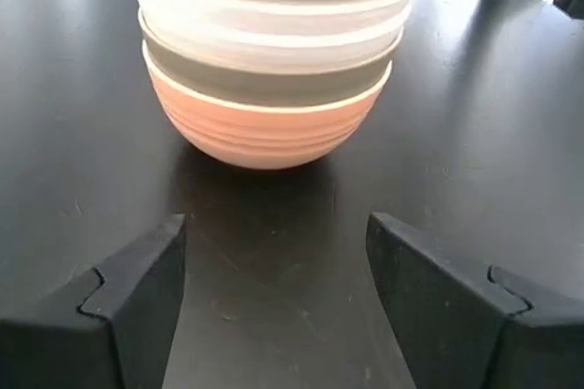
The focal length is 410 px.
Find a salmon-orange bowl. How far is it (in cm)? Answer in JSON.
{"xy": [254, 135], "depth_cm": 21.2}
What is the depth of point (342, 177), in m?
0.283
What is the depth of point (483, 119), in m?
0.343
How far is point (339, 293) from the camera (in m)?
0.217
